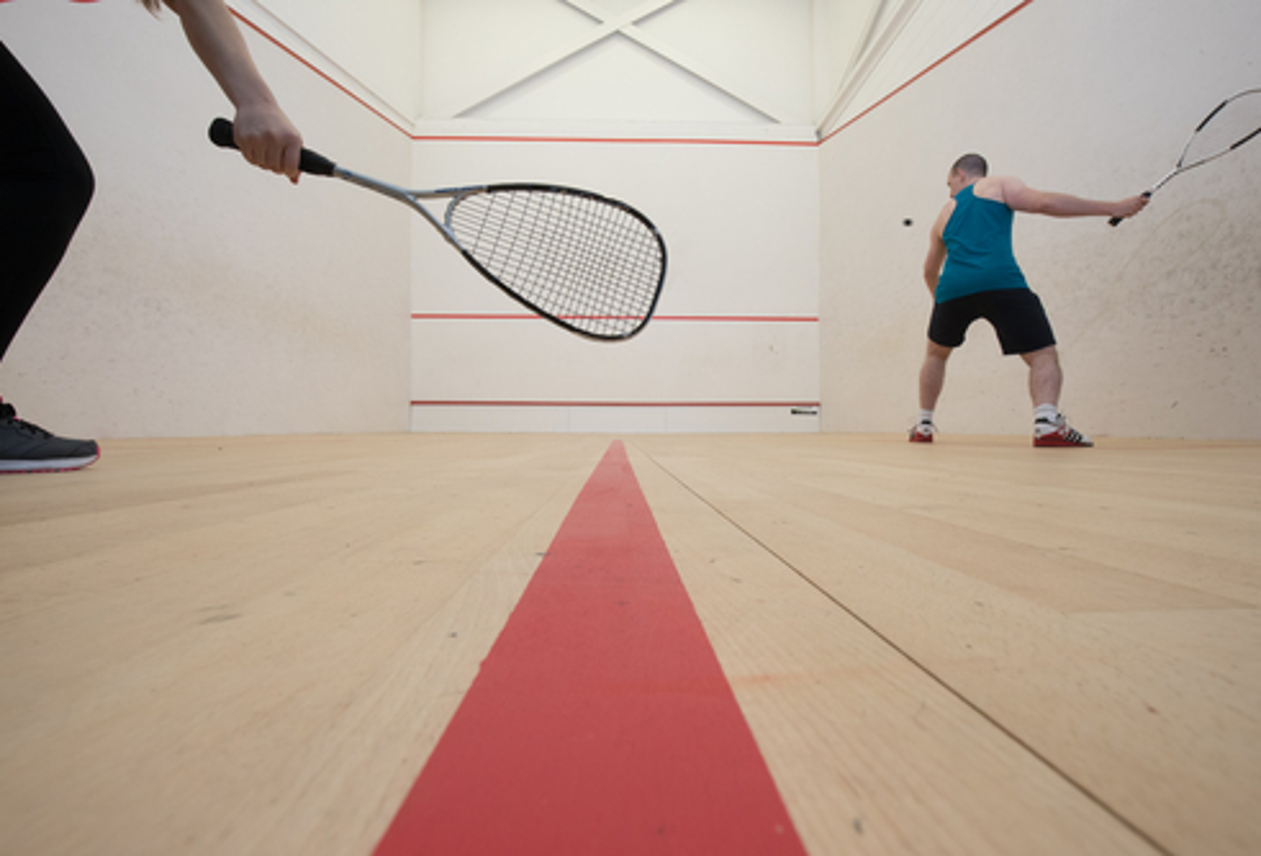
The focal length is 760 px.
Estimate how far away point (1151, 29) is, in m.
4.776
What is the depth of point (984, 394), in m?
6.047
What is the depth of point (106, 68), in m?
4.965
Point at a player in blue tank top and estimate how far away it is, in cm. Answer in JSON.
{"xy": [997, 289], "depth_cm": 429.2}
